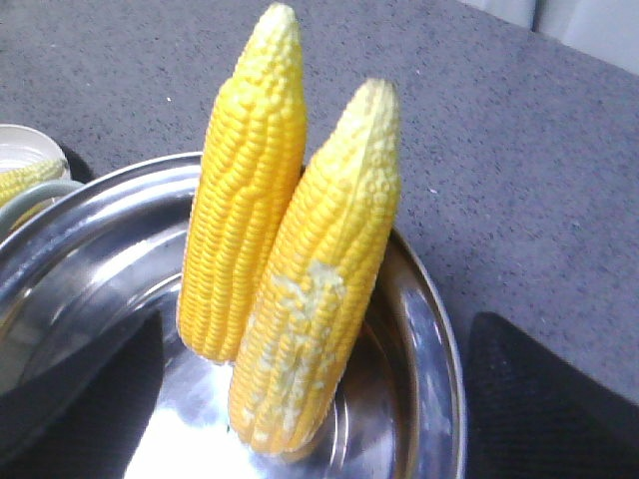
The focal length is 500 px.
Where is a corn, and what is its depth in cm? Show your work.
Pixel: (318, 279)
Edge pixels: (273, 251), (374, 283)
Span in pixels = sqrt((374 - 273)^2 + (283 - 251)^2) = 106 px
Real span ≈ 4.4 cm
Depth = focal length * real span / span in pixels = 500 * 4.4 / 106 = 20.8 cm
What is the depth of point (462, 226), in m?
0.38
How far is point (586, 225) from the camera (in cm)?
36.9
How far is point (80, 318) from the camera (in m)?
0.28
